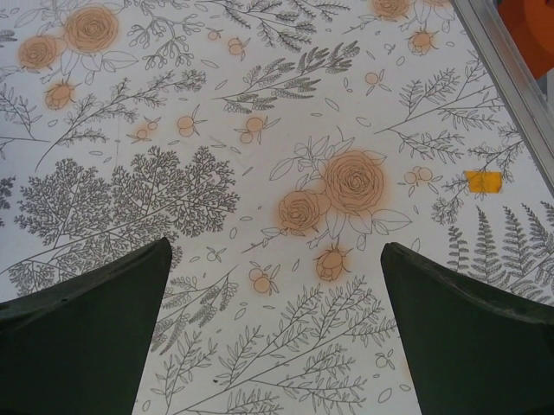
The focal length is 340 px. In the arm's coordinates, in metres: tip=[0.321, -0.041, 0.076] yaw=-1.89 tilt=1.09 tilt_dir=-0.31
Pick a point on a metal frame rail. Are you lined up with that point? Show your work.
Metal frame rail: pixel (510, 66)
Going straight down, the gripper lands at: (278, 260)
Gap right in the picture ≈ 0.166 m
Gap up in the picture ≈ 0.140 m
Picture right, in the arm's axes = (cos(yaw), sin(yaw)) = (cos(-1.89), sin(-1.89)) = (-0.314, -0.949)
Picture up, in the arm's axes = (-sin(yaw), cos(yaw)) = (0.949, -0.314)
Move = gap right × picture right + gap up × picture up = 0.166 × (-0.314, -0.949) + 0.140 × (0.949, -0.314) = (0.081, -0.201) m
Goal = tip + move = (0.321, -0.041) + (0.081, -0.201) = (0.402, -0.242) m
Distance to move = √(0.081² + (-0.201)²) = 0.217 m
Lined up (within 0.02 m)? 0.217 ≥ 0.02, so no
